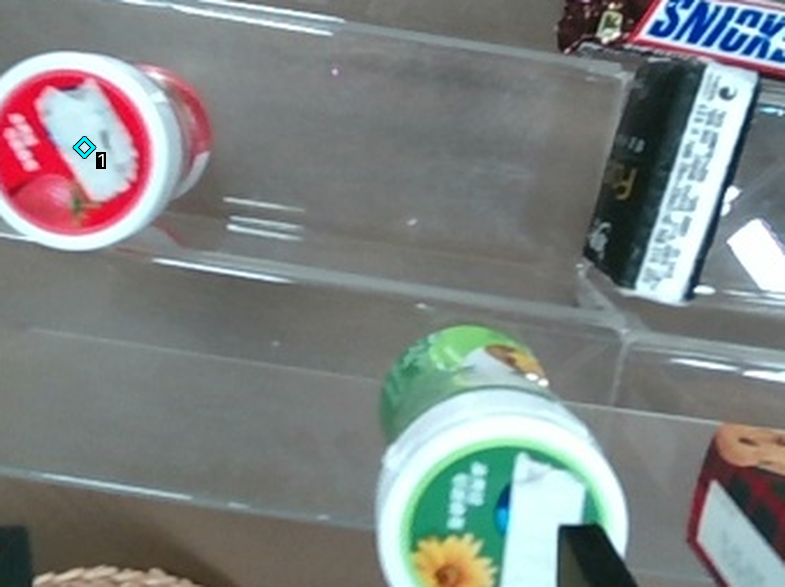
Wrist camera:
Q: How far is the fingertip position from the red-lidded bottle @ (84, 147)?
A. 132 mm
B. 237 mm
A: A
